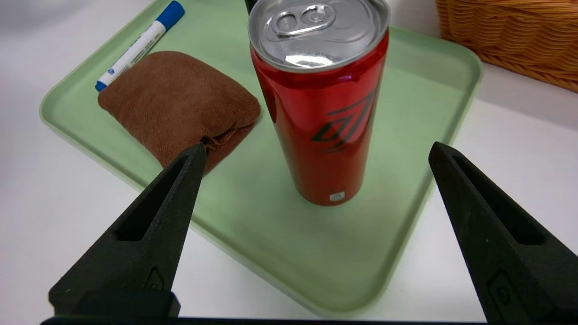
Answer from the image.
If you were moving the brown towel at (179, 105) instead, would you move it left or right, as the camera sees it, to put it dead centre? right
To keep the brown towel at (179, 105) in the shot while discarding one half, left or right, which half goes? right
